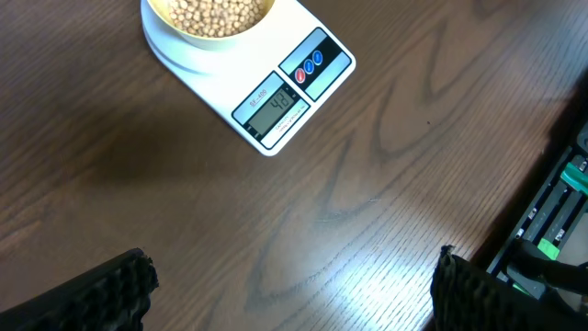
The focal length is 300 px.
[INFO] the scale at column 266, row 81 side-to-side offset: 3.1 cm left.
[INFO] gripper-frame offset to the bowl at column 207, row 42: 7.9 cm left / 5.4 cm up / 21.5 cm forward.
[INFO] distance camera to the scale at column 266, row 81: 31.5 cm.
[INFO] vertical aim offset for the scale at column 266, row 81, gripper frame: 1.3 cm up.
